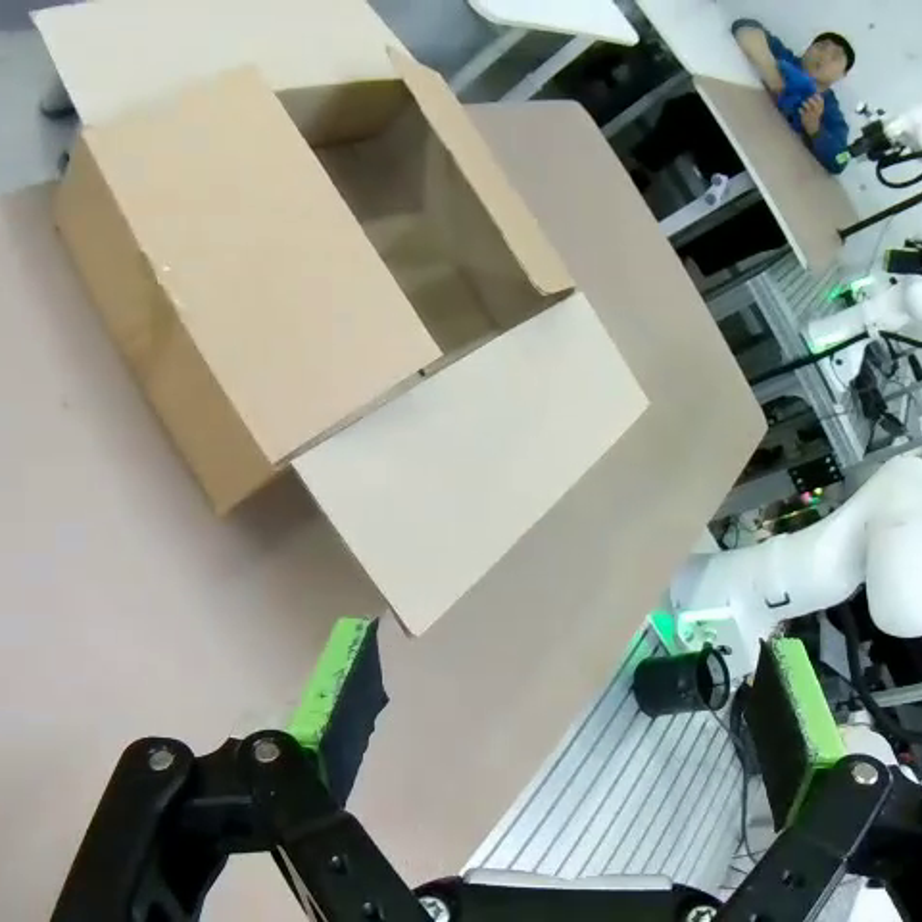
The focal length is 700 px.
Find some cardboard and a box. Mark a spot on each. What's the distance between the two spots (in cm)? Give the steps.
Cardboard: at (436, 481), depth ≈ 42.9 cm
Box: at (289, 258), depth ≈ 38.3 cm
Offset across the image ≈ 15.6 cm
Depth offset = 42.9 − 38.3 = 4.6 cm
Total distance = √(offset across the image² + depth offset²) = √(15.6² + 4.6²) = 16.3 cm
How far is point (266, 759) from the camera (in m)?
0.095
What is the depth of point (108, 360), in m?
0.410
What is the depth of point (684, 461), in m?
0.842
